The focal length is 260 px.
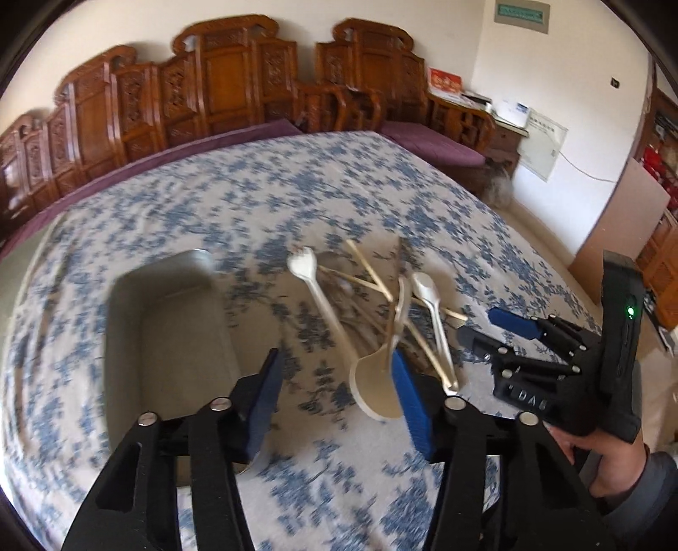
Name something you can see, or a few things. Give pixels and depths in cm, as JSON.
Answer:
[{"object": "tray", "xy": [170, 339], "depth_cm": 21.7}, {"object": "bench", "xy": [275, 131], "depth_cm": 95.7}, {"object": "white fork", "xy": [314, 279], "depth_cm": 23.7}]

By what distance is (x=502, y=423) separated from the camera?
66 millimetres

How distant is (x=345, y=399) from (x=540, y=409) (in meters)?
0.151

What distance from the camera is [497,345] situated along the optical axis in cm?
16.2

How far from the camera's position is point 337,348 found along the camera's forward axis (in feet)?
0.766

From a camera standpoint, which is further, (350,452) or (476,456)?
(350,452)

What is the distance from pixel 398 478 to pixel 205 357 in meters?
0.196

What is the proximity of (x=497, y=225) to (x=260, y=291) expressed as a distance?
41.5 cm

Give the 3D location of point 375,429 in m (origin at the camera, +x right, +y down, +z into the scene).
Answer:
(0.030, 0.113, 0.187)

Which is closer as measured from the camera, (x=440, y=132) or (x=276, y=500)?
(x=276, y=500)

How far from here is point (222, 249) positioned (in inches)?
12.04

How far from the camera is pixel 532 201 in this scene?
4.376 feet

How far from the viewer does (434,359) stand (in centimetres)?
22.2

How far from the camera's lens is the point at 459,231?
0.374 metres

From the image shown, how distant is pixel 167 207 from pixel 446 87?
1.742 metres

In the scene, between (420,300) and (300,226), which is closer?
(420,300)

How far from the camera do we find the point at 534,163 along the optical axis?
120.4 cm

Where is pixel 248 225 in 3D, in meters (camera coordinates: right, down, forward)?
(-0.125, -0.087, 0.341)
